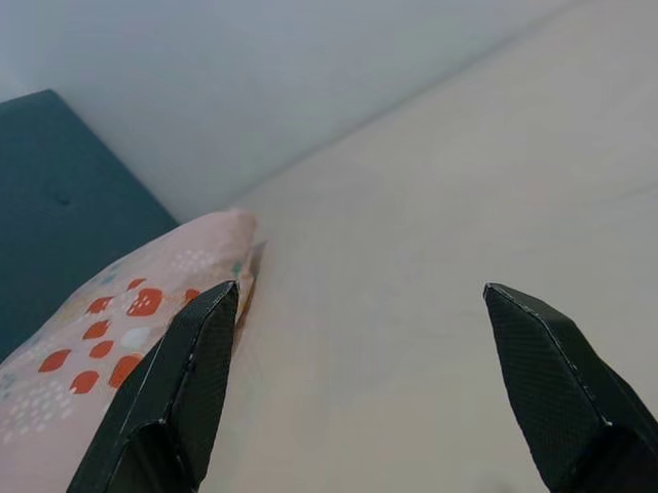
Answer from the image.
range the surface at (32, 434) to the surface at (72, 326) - 11.7cm
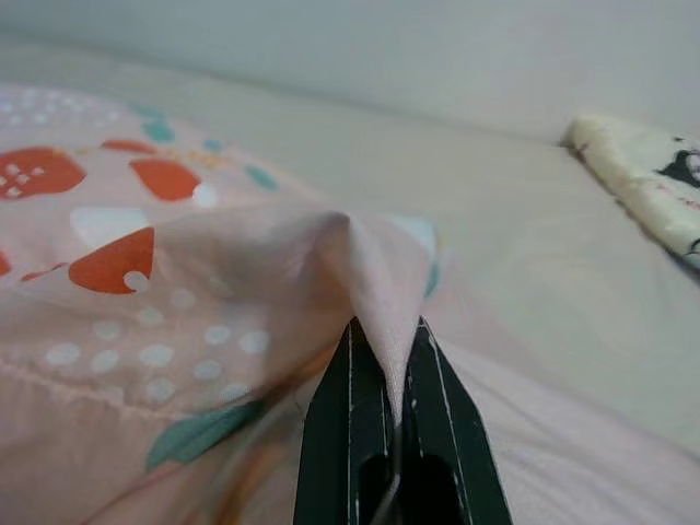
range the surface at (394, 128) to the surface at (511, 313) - 43.2cm
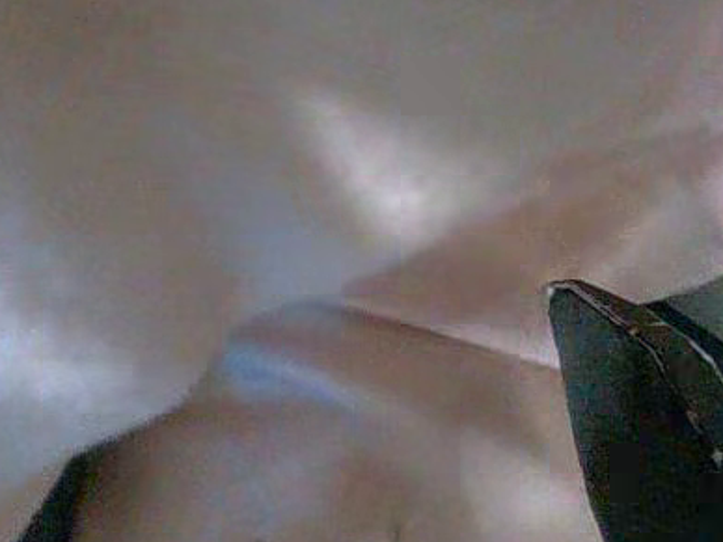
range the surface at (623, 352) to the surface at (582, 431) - 1.5cm
